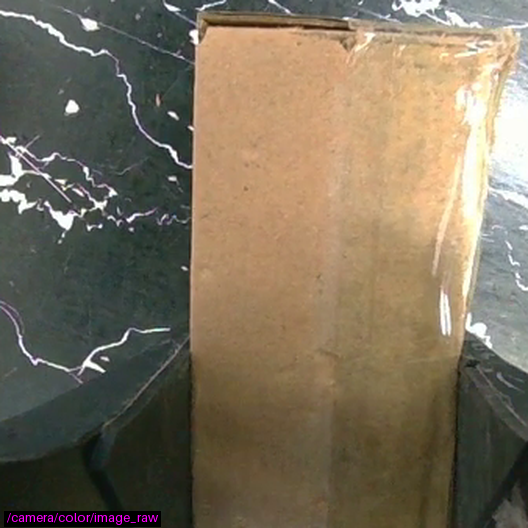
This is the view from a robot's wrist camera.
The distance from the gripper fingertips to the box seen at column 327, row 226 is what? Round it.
5 cm
